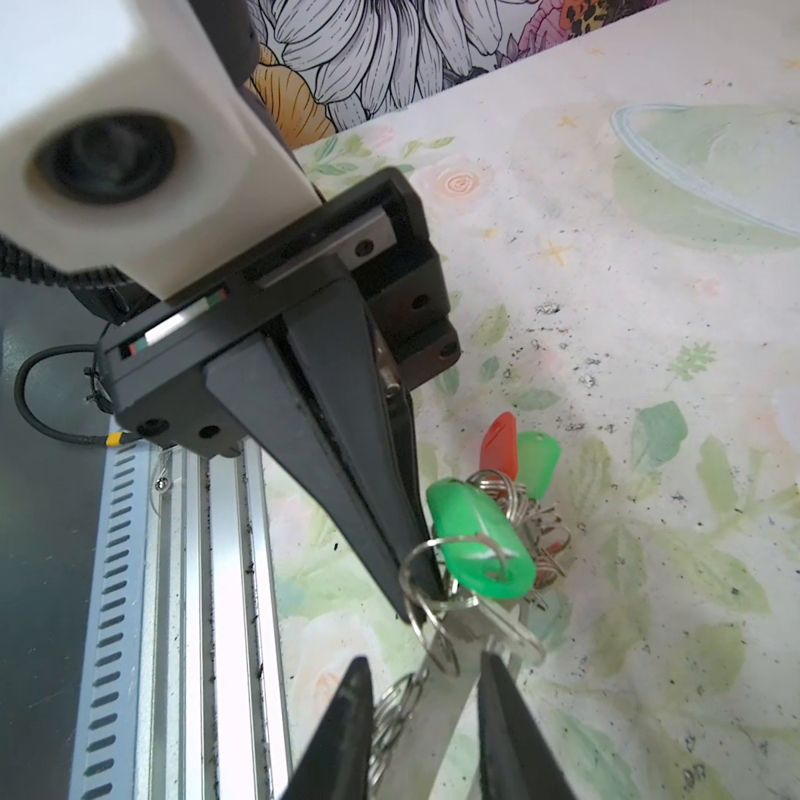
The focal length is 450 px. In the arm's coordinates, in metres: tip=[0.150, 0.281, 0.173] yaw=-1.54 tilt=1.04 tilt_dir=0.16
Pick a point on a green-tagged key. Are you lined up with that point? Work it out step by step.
Green-tagged key: pixel (465, 509)
Spot straight below the gripper: (435, 686)
Gap right in the picture ≈ 0.012 m
Gap up in the picture ≈ 0.035 m
Picture right, in the arm's axes = (cos(yaw), sin(yaw)) = (cos(-1.54), sin(-1.54)) = (0.031, -1.000)
Picture up, in the arm's axes = (-sin(yaw), cos(yaw)) = (1.000, 0.031)
Move = gap right × picture right + gap up × picture up = 0.012 × (0.031, -1.000) + 0.035 × (1.000, 0.031) = (0.035, -0.011) m
Target = tip + move = (0.150, 0.281) + (0.035, -0.011) = (0.185, 0.270) m
Length of the move = √(0.035² + (-0.011)²) = 0.037 m
Lined up (within 0.02 m)? 0.037 ≥ 0.02, so no
